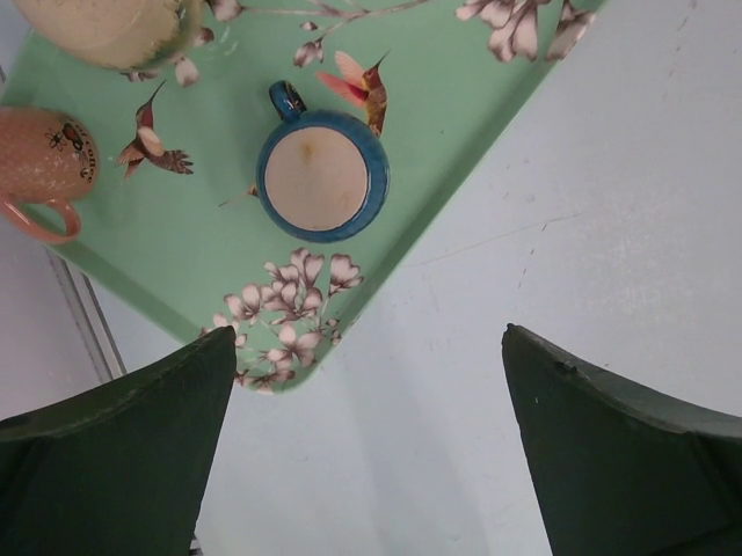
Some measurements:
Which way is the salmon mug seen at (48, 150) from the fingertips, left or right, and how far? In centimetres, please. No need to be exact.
22 left
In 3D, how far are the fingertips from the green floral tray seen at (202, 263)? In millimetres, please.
251
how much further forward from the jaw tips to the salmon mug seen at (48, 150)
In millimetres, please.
180
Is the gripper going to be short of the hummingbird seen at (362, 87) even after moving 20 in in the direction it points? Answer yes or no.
No
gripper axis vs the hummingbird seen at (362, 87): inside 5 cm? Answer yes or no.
Yes
